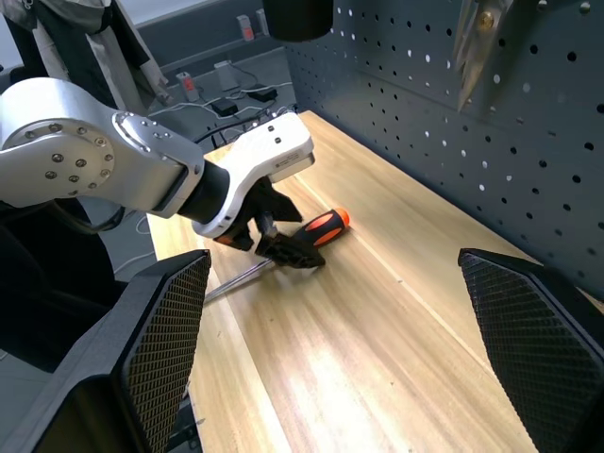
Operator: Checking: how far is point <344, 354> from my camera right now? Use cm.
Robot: 28.1
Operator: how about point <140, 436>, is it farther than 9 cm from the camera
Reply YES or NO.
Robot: NO
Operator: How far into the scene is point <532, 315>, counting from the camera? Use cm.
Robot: 7.3
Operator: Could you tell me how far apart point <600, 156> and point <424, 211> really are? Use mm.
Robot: 167
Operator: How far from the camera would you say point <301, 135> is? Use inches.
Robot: 11.1
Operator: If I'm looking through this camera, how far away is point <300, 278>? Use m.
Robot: 0.346
